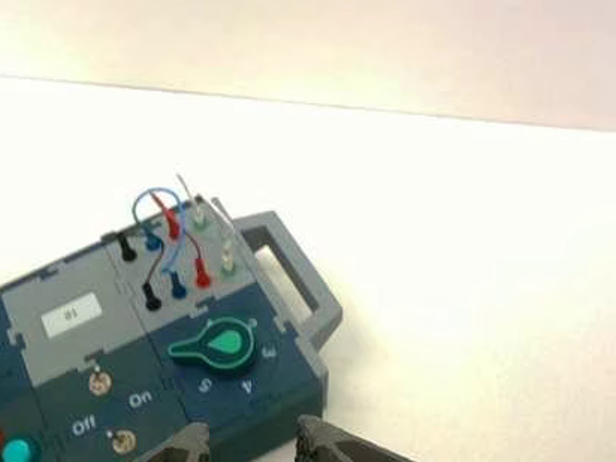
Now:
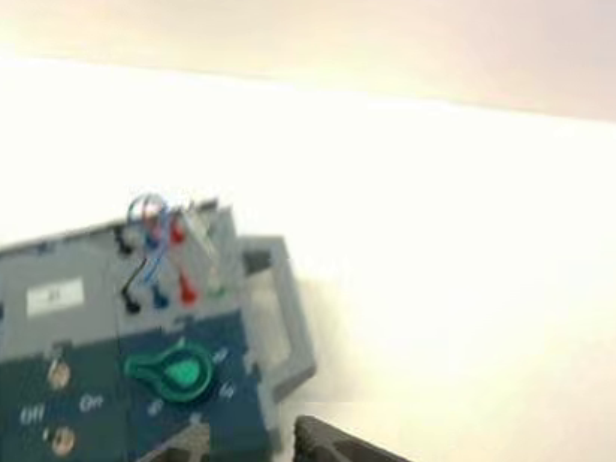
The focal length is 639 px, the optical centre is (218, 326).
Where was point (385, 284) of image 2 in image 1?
[380, 263]
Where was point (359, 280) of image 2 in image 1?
[355, 259]
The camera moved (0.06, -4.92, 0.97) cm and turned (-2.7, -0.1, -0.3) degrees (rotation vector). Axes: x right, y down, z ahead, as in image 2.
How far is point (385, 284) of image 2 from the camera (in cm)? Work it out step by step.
In image 1: (380, 263)
Lens distortion: small
Corrected for the turn = (380, 263) rotated by (2.7, 0.1, 0.3) degrees = (383, 233)
Shift in y = 233 - 284 = -51 px
Pixels from centre = 233 - 326 = -93 px
Depth = (focal length * move down - pixels from centre * move ahead) / shift = (639 * (-4.92) - (-93) * 0.97) / (-51) = (-3143.88 - (-90.21)) / (-51) = -3053.67 / (-51) = 59.9 cm
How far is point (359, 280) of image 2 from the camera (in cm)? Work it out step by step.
In image 1: (355, 259)
Lens distortion: small
Corrected for the turn = (355, 259) rotated by (2.7, 0.1, 0.3) degrees = (357, 229)
Shift in y = 229 - 280 = -51 px
Pixels from centre = 229 - 326 = -97 px
Depth = (focal length * move down - pixels from centre * move ahead) / shift = (639 * (-4.92) - (-97) * 0.97) / (-51) = (-3143.88 - (-94.09)) / (-51) = -3049.79 / (-51) = 59.8 cm
